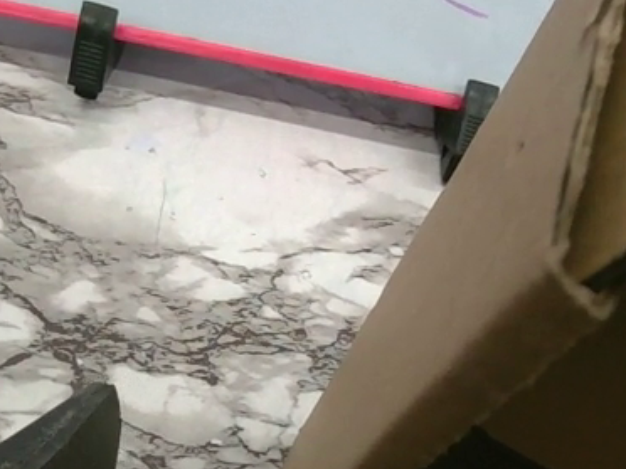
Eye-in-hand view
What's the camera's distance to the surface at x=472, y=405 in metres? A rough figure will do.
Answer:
0.06 meters.
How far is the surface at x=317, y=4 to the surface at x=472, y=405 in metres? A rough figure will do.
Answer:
0.25 meters.
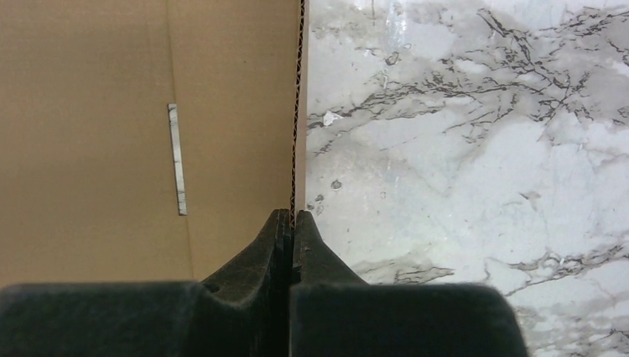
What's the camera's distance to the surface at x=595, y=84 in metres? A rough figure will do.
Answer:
0.21 meters.
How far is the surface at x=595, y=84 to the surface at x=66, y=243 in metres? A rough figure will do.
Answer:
0.30 meters.
